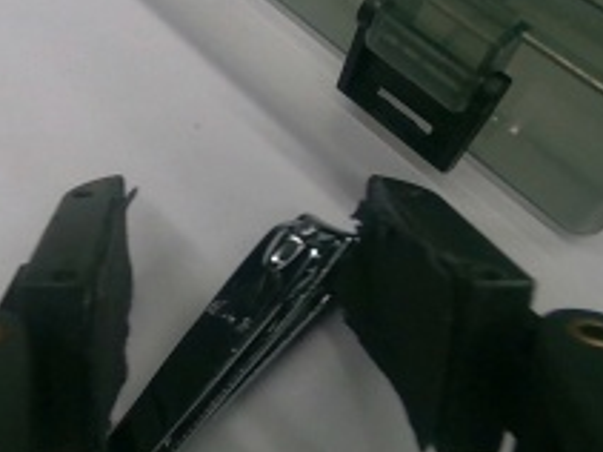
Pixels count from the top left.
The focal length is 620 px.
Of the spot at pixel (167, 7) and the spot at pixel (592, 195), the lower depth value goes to the spot at pixel (592, 195).
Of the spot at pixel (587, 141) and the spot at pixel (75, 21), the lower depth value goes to the spot at pixel (587, 141).
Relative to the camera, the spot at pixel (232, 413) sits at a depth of 10.0 cm.
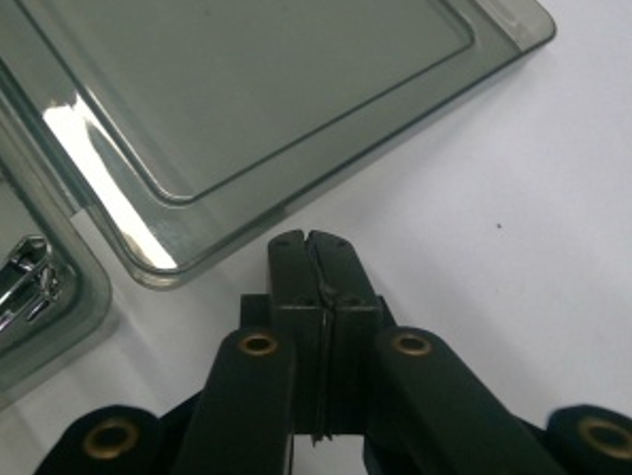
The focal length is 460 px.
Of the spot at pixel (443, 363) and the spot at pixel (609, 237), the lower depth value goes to the spot at pixel (443, 363).
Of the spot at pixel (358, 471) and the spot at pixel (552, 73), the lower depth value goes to the spot at pixel (358, 471).
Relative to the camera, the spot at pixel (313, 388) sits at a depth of 8.0 cm.
